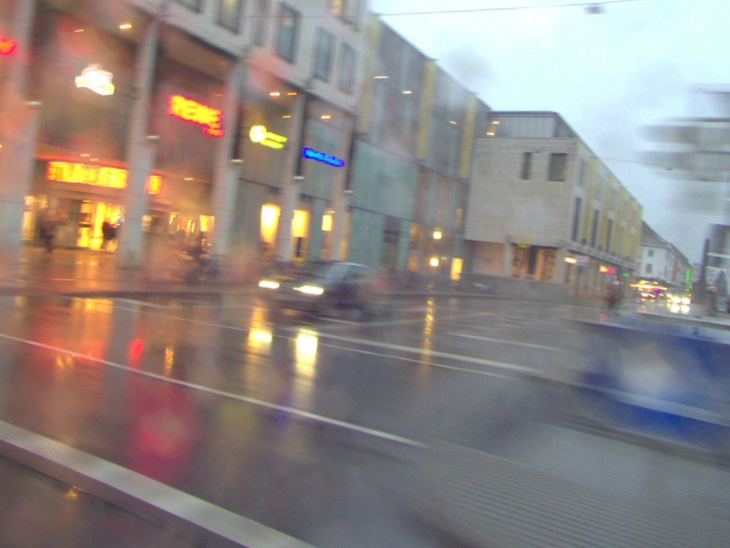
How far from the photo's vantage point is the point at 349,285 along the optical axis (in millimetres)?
17492

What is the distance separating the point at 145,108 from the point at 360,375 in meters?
19.4

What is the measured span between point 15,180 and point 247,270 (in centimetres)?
837

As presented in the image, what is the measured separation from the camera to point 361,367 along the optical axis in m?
9.34

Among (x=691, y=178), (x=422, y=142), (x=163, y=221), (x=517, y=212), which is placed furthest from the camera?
(x=517, y=212)

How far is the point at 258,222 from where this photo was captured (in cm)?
3709

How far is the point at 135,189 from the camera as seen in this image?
81.9 ft

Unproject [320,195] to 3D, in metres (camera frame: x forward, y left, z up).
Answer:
(42.53, 2.86, 4.85)

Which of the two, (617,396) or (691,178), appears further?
(691,178)

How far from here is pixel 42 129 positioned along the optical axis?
24745 millimetres

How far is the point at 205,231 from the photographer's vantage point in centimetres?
3510

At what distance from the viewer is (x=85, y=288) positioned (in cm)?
1638

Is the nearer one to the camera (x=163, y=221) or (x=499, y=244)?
(x=163, y=221)

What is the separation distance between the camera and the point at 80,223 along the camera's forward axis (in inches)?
1337

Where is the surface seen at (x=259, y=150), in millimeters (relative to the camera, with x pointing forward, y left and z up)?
(36408, 5838, 6518)

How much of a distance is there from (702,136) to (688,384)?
4.62m

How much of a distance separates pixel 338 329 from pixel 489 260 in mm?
55759

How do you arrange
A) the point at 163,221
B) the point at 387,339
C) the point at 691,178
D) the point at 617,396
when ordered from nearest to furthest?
the point at 617,396 < the point at 691,178 < the point at 387,339 < the point at 163,221

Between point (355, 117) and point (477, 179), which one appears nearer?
point (355, 117)

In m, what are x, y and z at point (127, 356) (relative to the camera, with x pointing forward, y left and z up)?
(25.33, 9.06, -3.03)

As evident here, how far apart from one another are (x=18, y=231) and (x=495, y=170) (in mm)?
50744

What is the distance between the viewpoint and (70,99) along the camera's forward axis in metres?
25.7

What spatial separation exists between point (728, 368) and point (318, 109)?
117 feet
